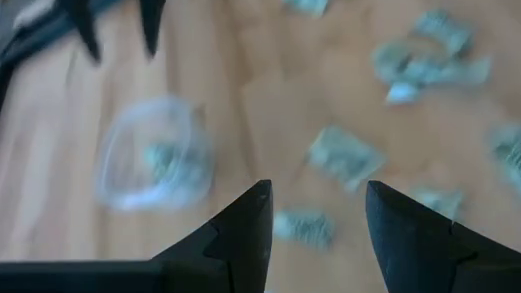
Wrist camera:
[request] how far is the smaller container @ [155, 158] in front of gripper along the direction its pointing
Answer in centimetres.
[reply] 15.8cm.
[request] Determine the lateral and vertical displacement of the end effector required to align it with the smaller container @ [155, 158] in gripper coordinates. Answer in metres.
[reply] 0.127m left; 0.056m down.
